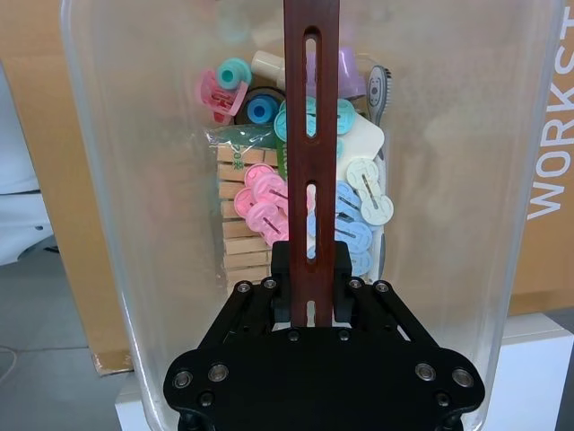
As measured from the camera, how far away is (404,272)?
354 mm

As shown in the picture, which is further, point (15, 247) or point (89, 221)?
point (15, 247)

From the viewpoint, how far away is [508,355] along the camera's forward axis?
0.393m

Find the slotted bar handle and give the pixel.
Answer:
(310,109)

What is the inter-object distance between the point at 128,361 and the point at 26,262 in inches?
24.73

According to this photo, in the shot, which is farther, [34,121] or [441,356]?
[34,121]

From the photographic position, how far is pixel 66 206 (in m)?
0.314

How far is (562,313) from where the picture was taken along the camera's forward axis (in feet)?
1.424

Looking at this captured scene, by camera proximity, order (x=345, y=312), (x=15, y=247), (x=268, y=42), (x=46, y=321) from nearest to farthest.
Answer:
(x=345, y=312) < (x=268, y=42) < (x=15, y=247) < (x=46, y=321)

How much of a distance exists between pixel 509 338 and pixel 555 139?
22.1cm

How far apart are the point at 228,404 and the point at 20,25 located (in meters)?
0.319

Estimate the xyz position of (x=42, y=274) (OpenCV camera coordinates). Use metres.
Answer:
(-0.579, 0.139, 0.832)

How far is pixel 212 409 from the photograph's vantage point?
3.86 inches

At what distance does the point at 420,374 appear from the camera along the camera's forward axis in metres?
0.107

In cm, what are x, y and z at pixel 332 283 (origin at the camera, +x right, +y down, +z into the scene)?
(2.1, 3.0, 15.6)

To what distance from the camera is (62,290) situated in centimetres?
84.9

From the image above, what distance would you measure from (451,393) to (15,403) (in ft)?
4.063

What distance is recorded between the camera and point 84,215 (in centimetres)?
31.9
